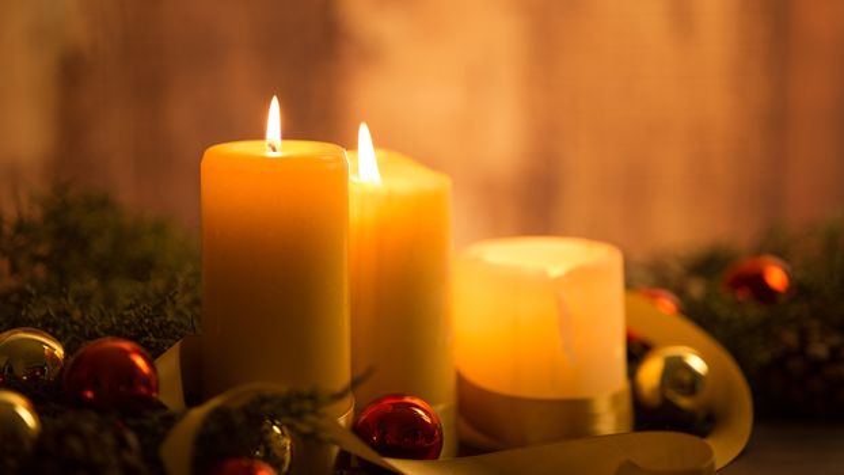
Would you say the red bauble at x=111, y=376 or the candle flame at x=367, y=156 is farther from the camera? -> the candle flame
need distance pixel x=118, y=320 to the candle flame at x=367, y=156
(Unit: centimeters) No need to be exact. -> 15 cm
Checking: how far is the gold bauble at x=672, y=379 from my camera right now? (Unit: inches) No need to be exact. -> 34 in
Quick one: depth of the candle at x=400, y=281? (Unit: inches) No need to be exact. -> 31 in
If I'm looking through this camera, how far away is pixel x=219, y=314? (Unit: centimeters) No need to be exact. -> 72 cm
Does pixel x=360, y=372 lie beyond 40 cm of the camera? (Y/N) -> Y
